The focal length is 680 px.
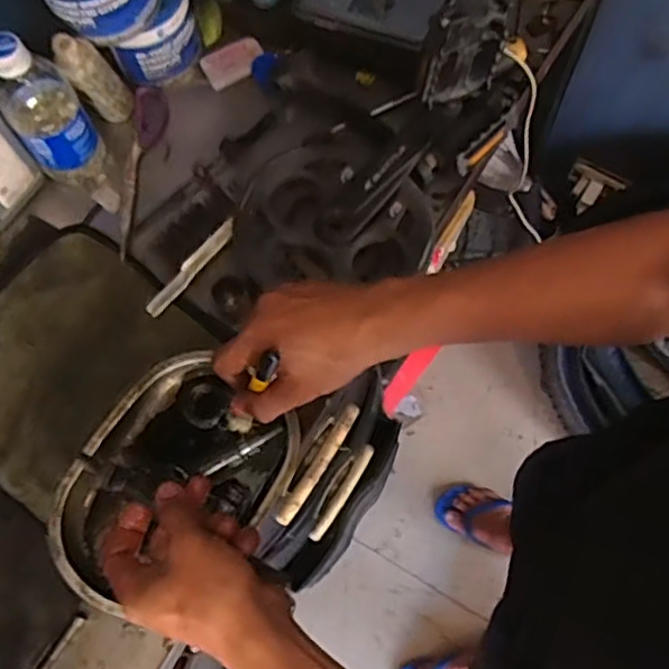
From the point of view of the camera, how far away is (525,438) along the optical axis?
1426 millimetres

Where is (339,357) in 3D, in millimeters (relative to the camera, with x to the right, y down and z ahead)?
(5, 16, 474)

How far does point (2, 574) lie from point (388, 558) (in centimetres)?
92.2

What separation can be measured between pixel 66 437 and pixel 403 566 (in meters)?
0.930

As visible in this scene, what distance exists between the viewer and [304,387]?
0.490 m

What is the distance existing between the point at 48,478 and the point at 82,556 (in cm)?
8.3

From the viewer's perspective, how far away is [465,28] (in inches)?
22.00

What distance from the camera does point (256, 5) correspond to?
709 millimetres

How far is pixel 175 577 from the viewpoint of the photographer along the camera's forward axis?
41.8cm

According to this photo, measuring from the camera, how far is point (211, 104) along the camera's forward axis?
0.776 meters

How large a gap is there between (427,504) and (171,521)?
1.041 meters

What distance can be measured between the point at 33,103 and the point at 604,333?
508 mm

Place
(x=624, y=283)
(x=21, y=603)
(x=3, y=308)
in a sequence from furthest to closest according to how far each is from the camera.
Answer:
(x=3, y=308)
(x=21, y=603)
(x=624, y=283)

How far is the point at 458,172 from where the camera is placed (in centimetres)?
66.7

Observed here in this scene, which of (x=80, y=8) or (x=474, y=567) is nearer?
(x=80, y=8)

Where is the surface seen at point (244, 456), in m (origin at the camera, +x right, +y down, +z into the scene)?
(-0.076, 0.105, 0.586)

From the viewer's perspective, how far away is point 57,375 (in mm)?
630

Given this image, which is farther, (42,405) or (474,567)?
(474,567)

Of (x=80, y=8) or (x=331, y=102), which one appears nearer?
(x=80, y=8)

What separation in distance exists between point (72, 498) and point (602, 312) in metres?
0.438

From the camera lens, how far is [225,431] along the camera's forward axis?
23.35 inches

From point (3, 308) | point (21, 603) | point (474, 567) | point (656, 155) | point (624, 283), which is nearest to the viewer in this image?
point (624, 283)

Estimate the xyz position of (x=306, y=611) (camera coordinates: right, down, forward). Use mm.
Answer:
(-51, 543, 1323)
